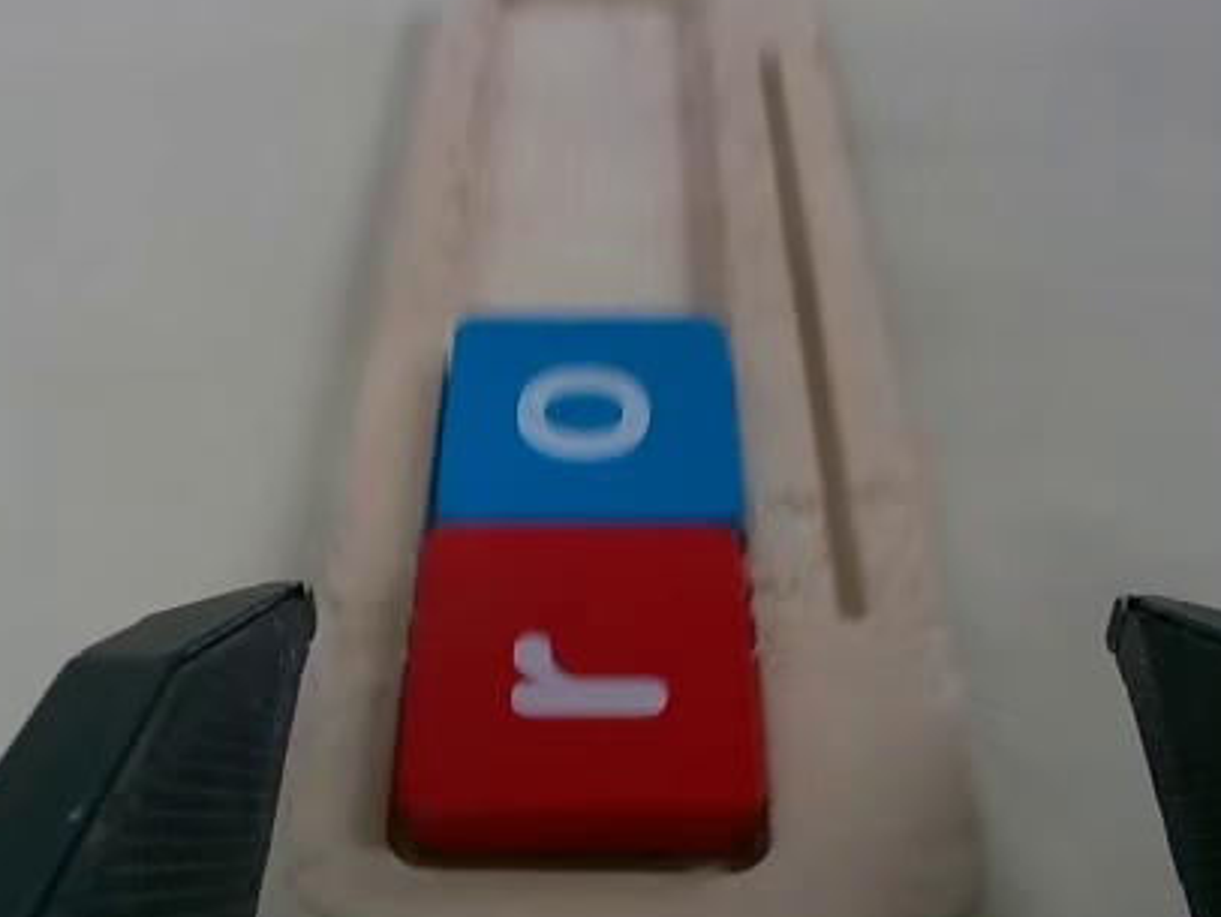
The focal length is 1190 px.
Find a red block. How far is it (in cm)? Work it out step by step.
Position in the image: (578, 711)
Edge pixels: (407, 693), (756, 693)
Apparent size = 756 - 407 = 349 px
True size ≈ 3.1 cm
Depth = focal length * true size / apparent size = 1190 * 3.1 / 349 = 10.6 cm
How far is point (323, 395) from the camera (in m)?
0.15
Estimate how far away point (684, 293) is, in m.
0.16
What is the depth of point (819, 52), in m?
0.19
